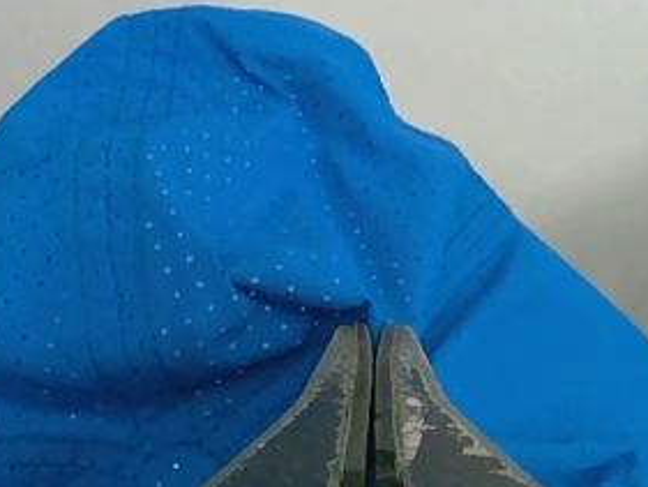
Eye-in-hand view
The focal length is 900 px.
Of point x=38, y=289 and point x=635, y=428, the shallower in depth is point x=38, y=289.
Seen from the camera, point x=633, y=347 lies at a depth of 21.2 cm.
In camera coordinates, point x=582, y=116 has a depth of 53.6 cm.
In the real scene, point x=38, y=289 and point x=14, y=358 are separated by 1.2 cm, point to point.
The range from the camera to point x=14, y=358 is 15.0 cm.
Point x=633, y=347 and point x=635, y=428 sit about 2.0 cm from each other.
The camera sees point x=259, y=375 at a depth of 15.4 cm.
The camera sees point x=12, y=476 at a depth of 15.1 cm.
